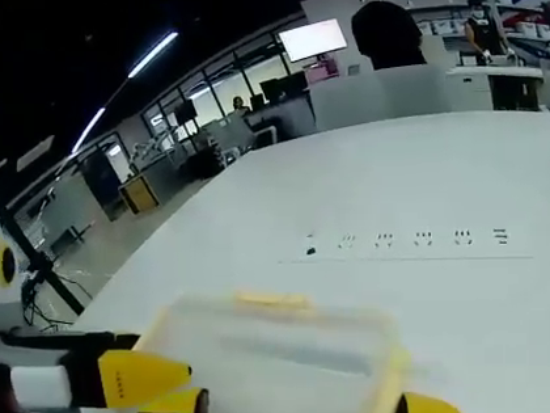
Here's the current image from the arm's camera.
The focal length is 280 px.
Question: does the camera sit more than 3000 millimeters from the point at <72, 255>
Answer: yes

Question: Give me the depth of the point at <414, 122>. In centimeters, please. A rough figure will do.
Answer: 66 centimeters

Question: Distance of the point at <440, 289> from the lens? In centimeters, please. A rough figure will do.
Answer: 19 centimeters

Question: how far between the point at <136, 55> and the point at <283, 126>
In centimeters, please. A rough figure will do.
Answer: 300 centimeters

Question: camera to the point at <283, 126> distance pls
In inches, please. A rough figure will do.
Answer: 169 inches

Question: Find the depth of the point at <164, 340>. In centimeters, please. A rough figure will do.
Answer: 17 centimeters

